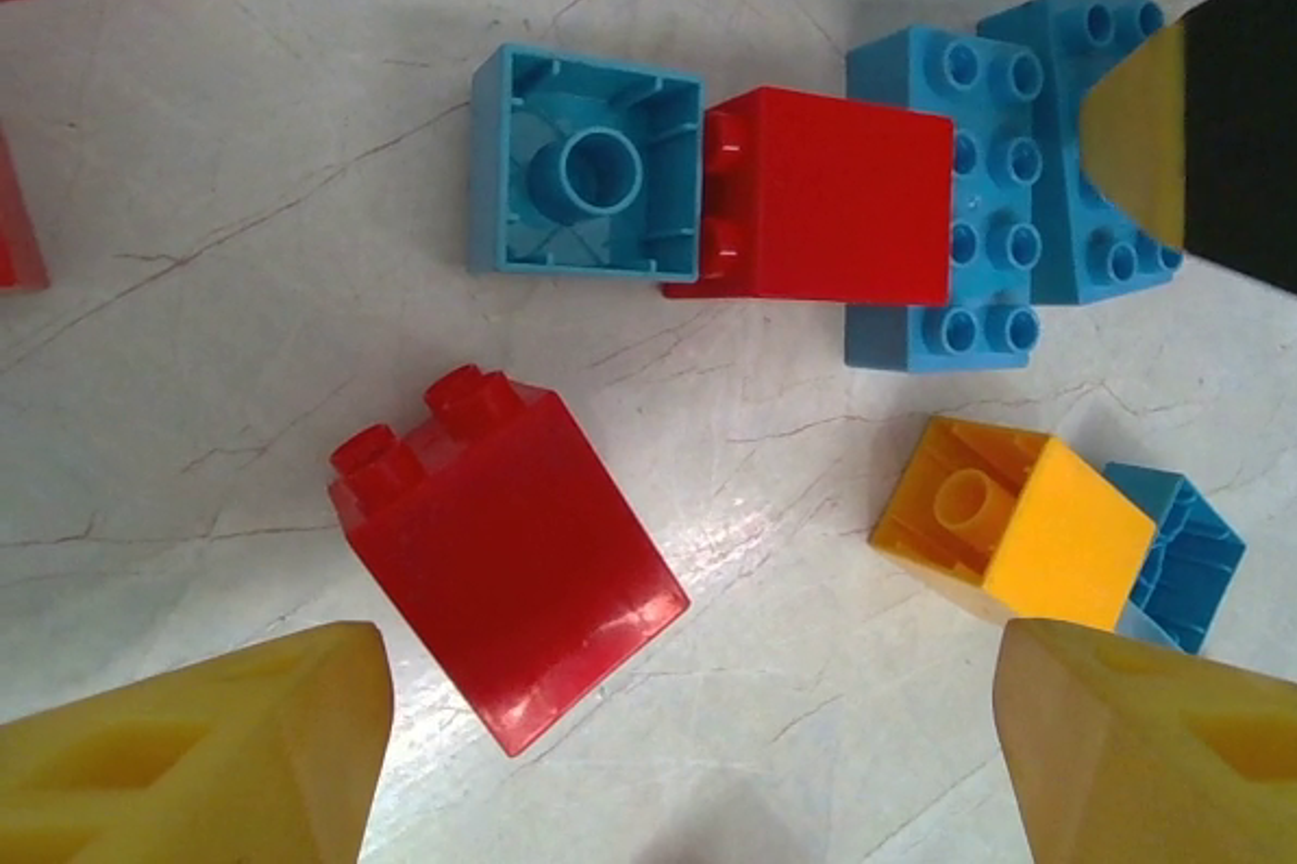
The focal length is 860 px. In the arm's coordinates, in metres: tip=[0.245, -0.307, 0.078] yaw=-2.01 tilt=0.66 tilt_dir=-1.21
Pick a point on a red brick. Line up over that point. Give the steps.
Red brick: pixel (505, 558)
Going straight down, the gripper lands at: (596, 603)
Error right in the picture ≈ -0.012 m
Error up in the picture ≈ 0.007 m
Picture right, in the arm's axes = (cos(yaw), sin(yaw)) = (cos(-2.01), sin(-2.01)) = (-0.425, -0.905)
Picture up, in the arm's axes = (-sin(yaw), cos(yaw)) = (0.905, -0.425)
Move = error right * picture right + error up * picture up = -0.012 * (-0.425, -0.905) + 0.007 * (0.905, -0.425) = (0.011, 0.008) m
Target = tip + move = (0.245, -0.307) + (0.011, 0.008) = (0.256, -0.299) m
Length of the move = sqrt(0.011^2 + 0.008^2) = 0.014 m
Lined up already (within 0.02 m)? 0.014 < 0.02, so yes
